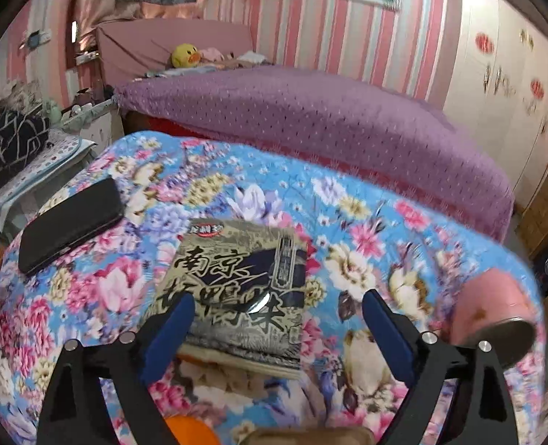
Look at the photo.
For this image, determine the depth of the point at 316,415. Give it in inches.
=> Estimated at 3.7 in.
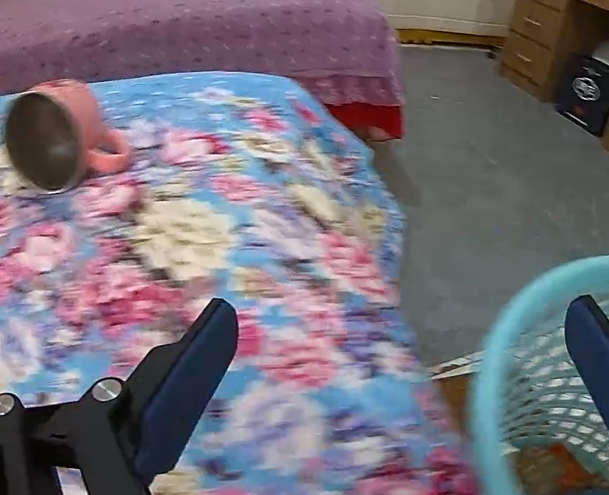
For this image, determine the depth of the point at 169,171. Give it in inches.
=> Estimated at 11.4 in.
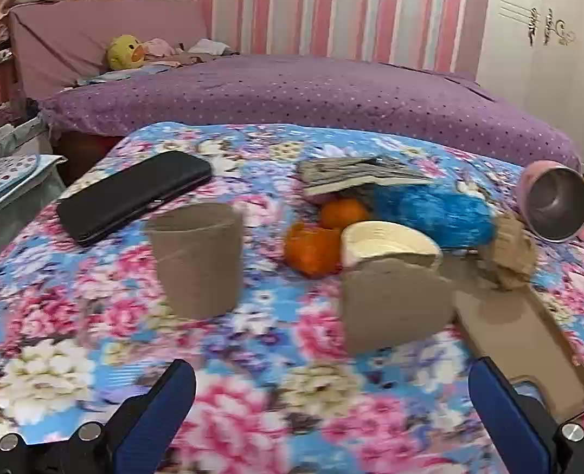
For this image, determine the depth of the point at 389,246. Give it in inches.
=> Estimated at 8.2 in.
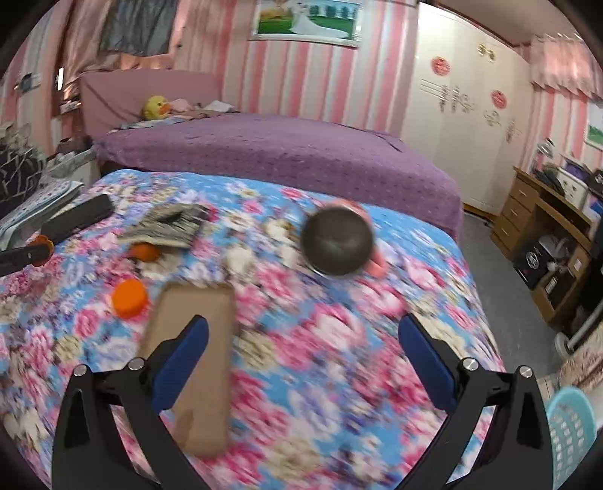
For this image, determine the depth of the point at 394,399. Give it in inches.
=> Estimated at 5.3 in.
